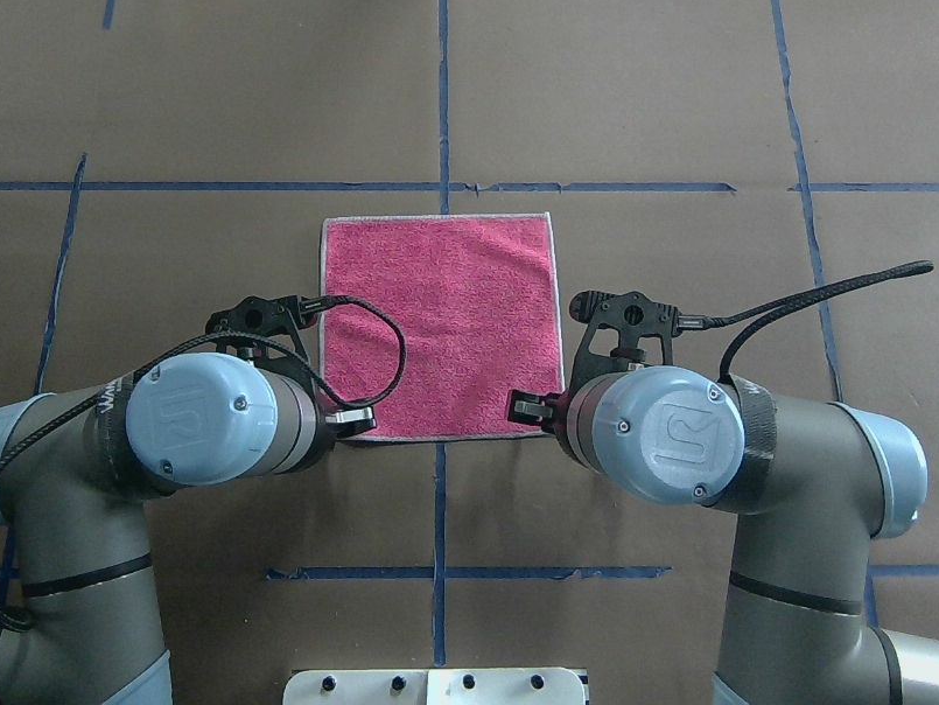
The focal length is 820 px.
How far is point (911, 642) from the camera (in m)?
0.476
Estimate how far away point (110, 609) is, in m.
0.477
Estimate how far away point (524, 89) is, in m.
0.939
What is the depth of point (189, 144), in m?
0.917
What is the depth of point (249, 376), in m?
0.488
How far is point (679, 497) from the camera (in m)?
0.448
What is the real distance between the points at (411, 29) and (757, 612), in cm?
74.1
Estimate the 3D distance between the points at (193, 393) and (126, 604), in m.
0.137
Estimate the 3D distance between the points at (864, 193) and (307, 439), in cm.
66.8
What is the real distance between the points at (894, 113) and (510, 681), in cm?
74.0
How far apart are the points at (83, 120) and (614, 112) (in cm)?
60.4
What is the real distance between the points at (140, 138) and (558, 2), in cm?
51.2
